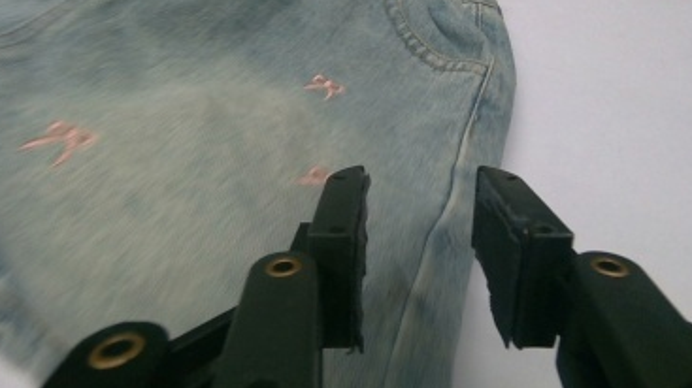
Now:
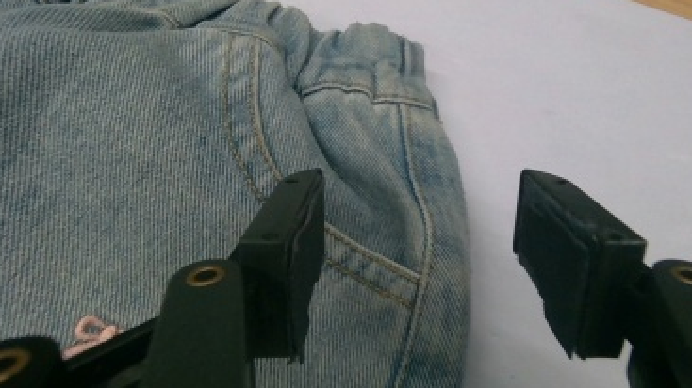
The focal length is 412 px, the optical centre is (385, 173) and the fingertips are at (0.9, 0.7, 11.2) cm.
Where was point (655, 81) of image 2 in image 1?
[691, 22]
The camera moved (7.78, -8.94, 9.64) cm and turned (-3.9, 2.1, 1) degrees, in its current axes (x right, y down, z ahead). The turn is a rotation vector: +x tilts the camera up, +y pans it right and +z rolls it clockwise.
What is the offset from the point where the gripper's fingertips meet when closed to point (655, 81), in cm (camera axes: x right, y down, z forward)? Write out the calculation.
Same point in image 1: (691, 22)
Lens distortion: small
Without the rotation = (691, 22) rotated by (3.9, -2.1, -1) degrees = (673, -11)
Disparity in y = -11 − 81 = -92 px
Pixels from centre = -11 − 173 = -184 px
Depth = (focal length × move down − pixels from centre × move ahead) ÷ disparity = (412 × (-8.94) − (-184) × 9.64) ÷ (-92) = (-3683.28 − (-1773.76)) ÷ (-92) = -1909.52 ÷ (-92) = 20.8 cm
Right of the camera ≈ 13.8 cm
Down from the camera ≈ -4.7 cm
Offset = (right, down, depth) − fingertips = (13.8, -4.7, 20.8) − (0.9, 0.7, 11.2) = (12.9, -5.4, 9.6) cm
Between the fingers? no
